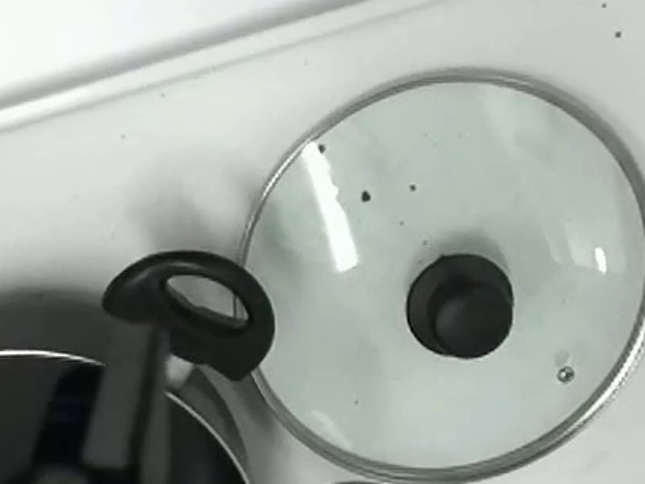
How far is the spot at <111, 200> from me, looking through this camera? 63.0 centimeters
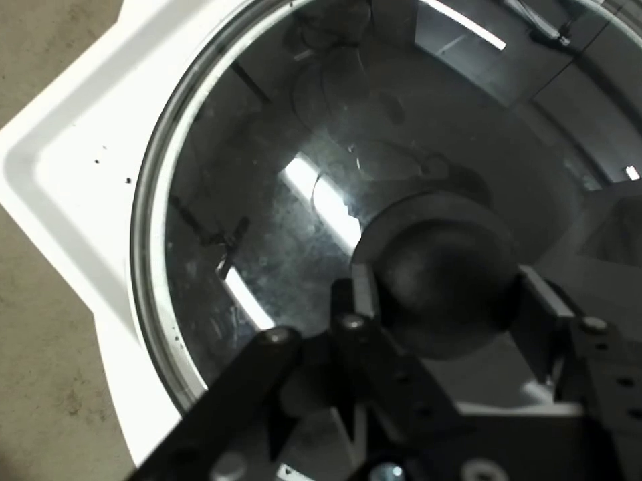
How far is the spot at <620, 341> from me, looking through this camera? 11.6 centimeters
